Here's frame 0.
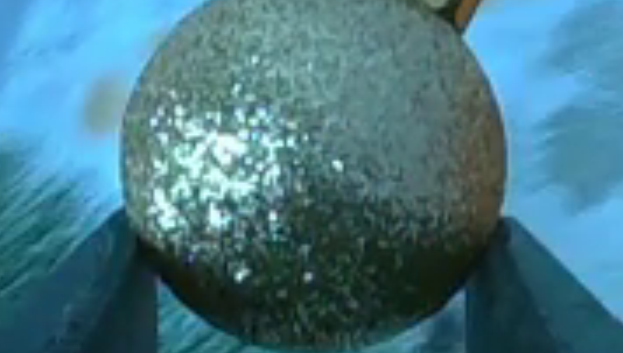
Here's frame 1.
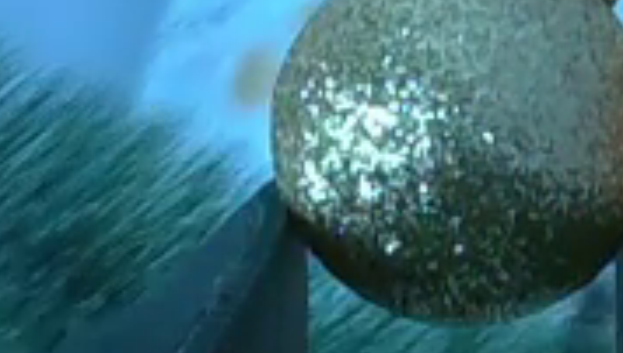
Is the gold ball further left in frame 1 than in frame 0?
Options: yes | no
no
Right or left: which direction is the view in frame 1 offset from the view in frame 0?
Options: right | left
left
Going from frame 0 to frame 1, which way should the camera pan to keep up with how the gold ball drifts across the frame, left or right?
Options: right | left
right
